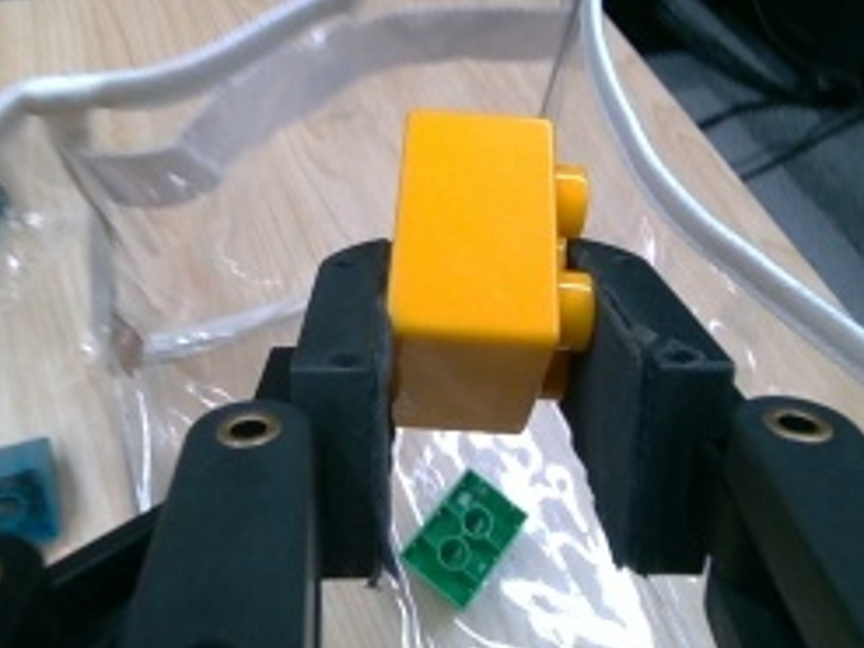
Does the green brick at x=463, y=534 measure wider than 7.1 cm?
Options: No | Yes
No
For moving the orange brick at x=477, y=267 to the green brick at x=463, y=534, state the direction in the image: up or down.
Options: up | down
down
Which way does the orange brick at x=477, y=267 need to move relative to the camera to reach the green brick at x=463, y=534, farther or closer?
Options: farther | closer
farther
